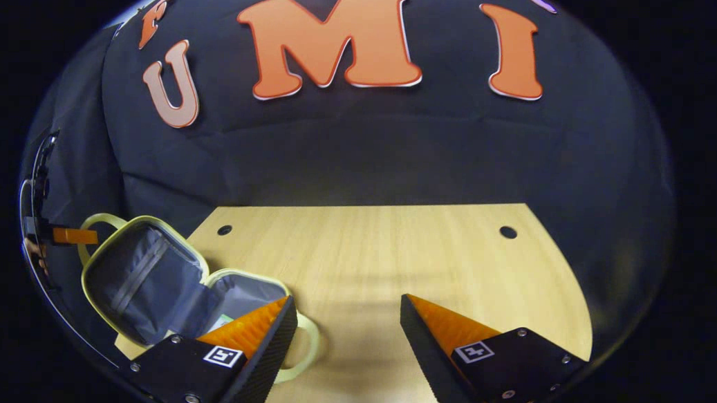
Looking through the camera, the point at [237, 254] is about 53.7 cm away.
From the viewpoint of this photo, the point at [423, 171] is 56.6 cm away.
The picture puts the point at [461, 260] at a depth of 46.7 cm.
Relative to the camera, the point at [205, 184] sits at a depth of 63.9 cm.
The estimated depth of the point at [268, 282] from the camera is 37.8 cm.
The camera is separated from the point at [452, 91] by 39.8 cm.
The distance from the camera to the point at [316, 218] is 64.9 cm.
